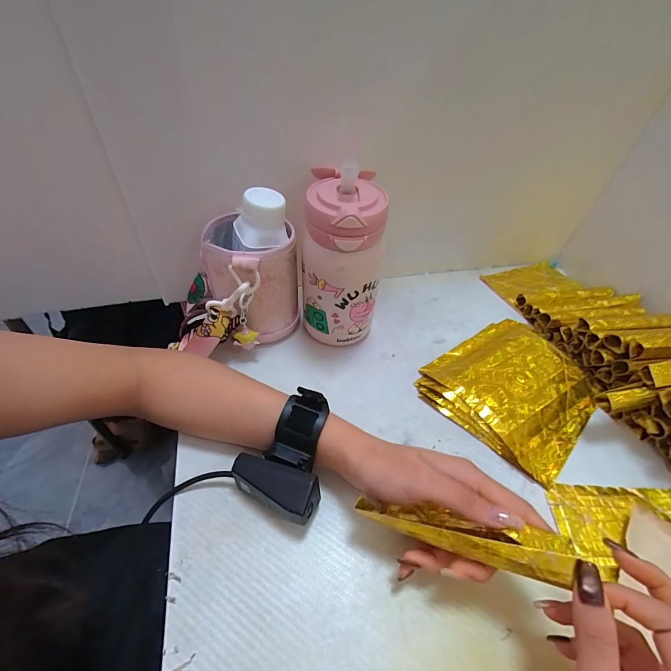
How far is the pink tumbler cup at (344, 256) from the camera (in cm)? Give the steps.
Endpoints: (350, 166), (335, 346)
Physical size ≈ 19.1 cm
Apparent size = √((350 − 335)² + (346 − 166)²) = 181 px
Focal length ≈ 350 px
Depth = focal length × physical size ÷ apparent size = 350 × 19.1 ÷ 181 = 36.9 cm
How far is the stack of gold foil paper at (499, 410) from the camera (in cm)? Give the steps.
Endpoints: (420, 367), (561, 470)
Physical size ≈ 18.6 cm
Apparent size = √((561 − 420)² + (470 − 367)²) = 175 px
Depth = focal length × physical size ÷ apparent size = 350 × 18.6 ÷ 175 = 37.2 cm
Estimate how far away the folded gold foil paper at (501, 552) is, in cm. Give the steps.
Endpoints: (357, 511), (617, 577)
Physical size ≈ 17.0 cm
Apparent size = √((617 − 357)² + (577 − 511)²) = 268 px
Depth = focal length × physical size ÷ apparent size = 350 × 17.0 ÷ 268 = 22.2 cm
